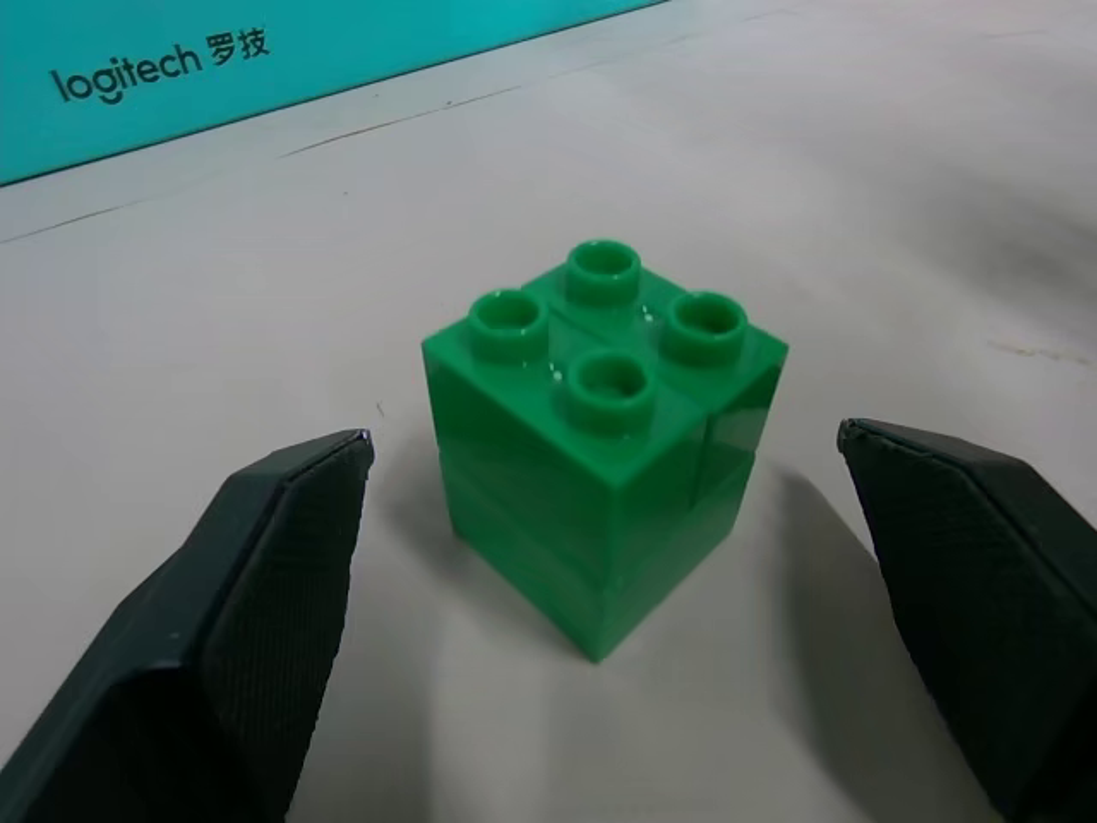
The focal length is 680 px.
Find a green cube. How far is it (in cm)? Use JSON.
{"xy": [600, 446], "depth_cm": 6.5}
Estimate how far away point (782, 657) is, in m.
0.084
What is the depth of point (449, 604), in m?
0.090
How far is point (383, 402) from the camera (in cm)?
11.7
